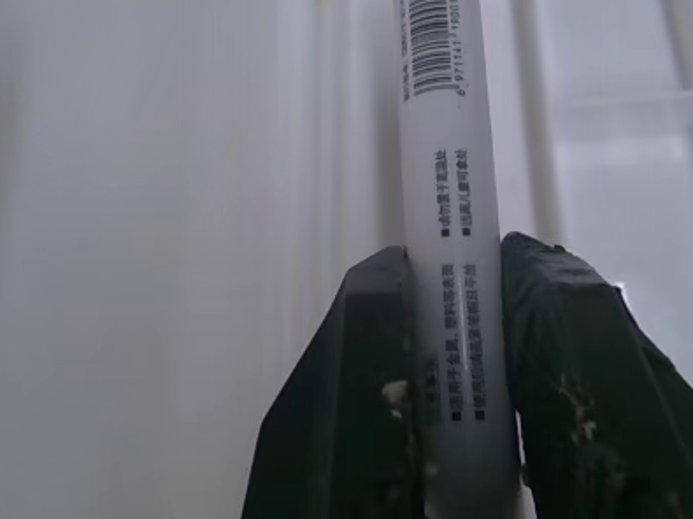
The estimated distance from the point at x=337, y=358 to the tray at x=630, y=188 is 10 cm.
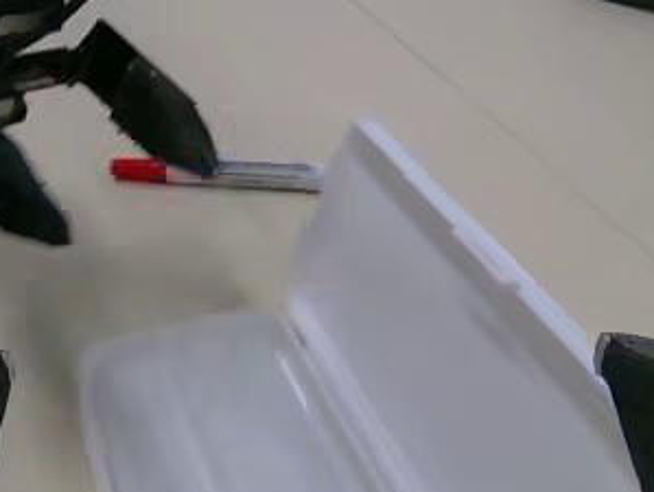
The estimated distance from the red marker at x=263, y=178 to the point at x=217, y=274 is 8 cm.
